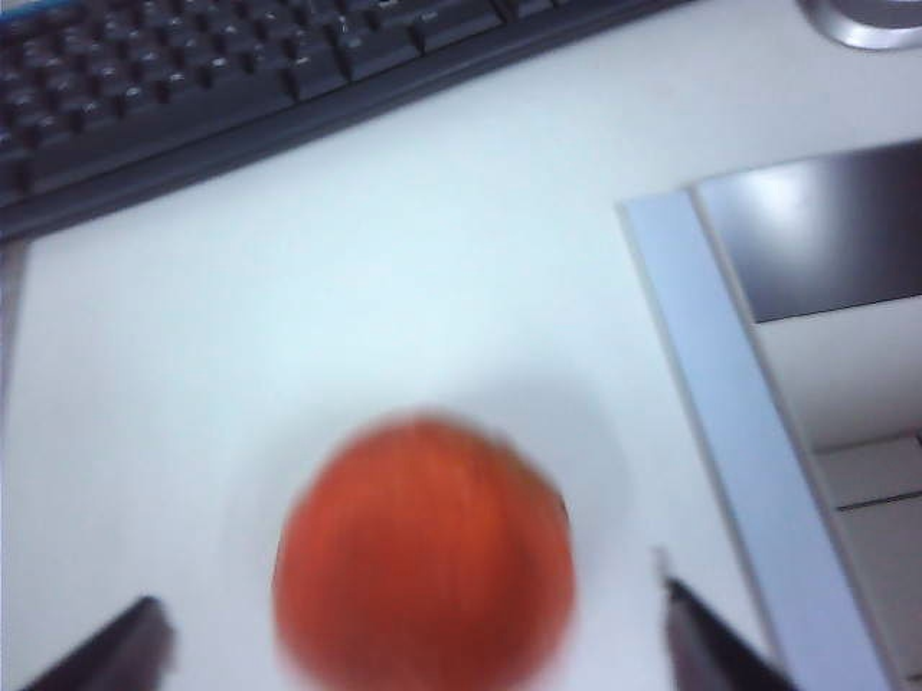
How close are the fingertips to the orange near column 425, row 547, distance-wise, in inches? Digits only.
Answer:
1.9
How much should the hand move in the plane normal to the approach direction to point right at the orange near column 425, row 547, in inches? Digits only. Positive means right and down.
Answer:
-0.1, 1.1
